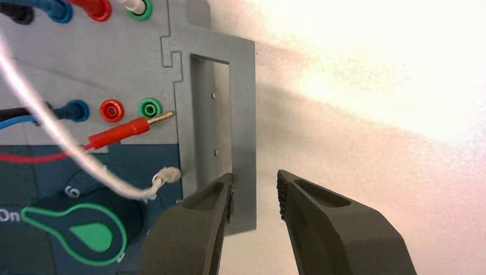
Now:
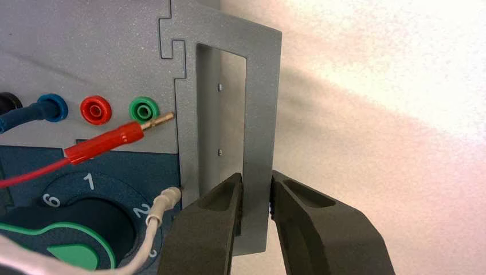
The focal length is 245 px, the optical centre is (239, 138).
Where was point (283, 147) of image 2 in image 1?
[274, 157]
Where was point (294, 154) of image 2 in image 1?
[285, 164]
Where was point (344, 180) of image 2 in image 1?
[338, 188]
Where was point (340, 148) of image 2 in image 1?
[329, 155]
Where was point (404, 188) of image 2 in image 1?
[399, 192]
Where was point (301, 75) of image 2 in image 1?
[284, 86]
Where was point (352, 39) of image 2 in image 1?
[328, 50]
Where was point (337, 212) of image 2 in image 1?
on the gripper
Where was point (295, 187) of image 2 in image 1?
on the gripper
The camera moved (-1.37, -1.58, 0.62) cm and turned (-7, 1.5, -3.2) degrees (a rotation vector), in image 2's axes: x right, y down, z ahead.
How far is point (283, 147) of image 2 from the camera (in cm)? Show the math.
Same point in image 1: (274, 157)
Lens distortion: small
Without the rotation = (274, 157) rotated by (7, -1.5, 3.2) degrees = (267, 129)
Parallax in y = 129 - 147 = -18 px
Pixels from centre = 129 - 138 = -9 px
Depth = (focal length * move down - pixels from centre * move ahead) / parallax = (245 * (-1.58) - (-9) * 0.62) / (-18) = (-387.1 - (-5.58)) / (-18) = -381.52 / (-18) = 21.2 cm
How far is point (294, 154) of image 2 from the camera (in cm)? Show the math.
Same point in image 1: (285, 164)
Lens distortion: small
Without the rotation = (285, 164) rotated by (7, -1.5, 3.2) degrees = (277, 136)
Parallax in y = 136 - 154 = -18 px
Pixels from centre = 136 - 138 = -2 px
Depth = (focal length * move down - pixels from centre * move ahead) / parallax = (245 * (-1.58) - (-2) * 0.62) / (-18) = (-387.1 - (-1.24)) / (-18) = -385.86 / (-18) = 21.4 cm
